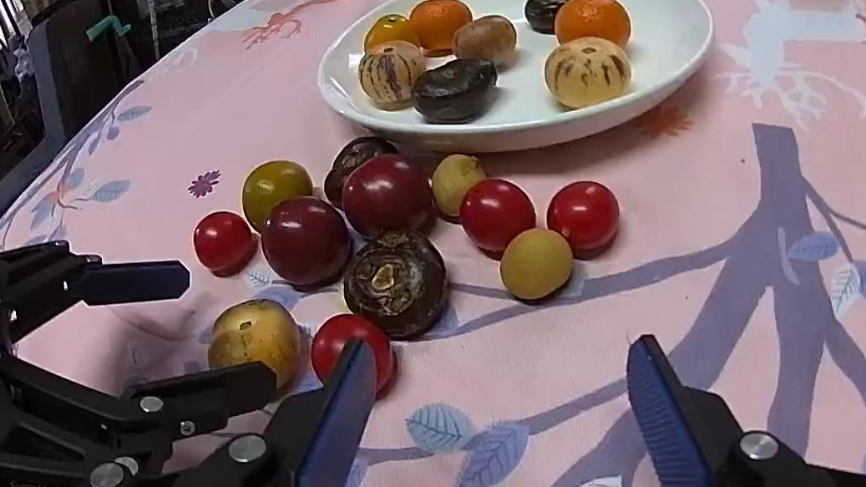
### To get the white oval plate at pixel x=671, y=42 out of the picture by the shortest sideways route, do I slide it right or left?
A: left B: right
B

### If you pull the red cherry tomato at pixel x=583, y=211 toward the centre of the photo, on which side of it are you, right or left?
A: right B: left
B

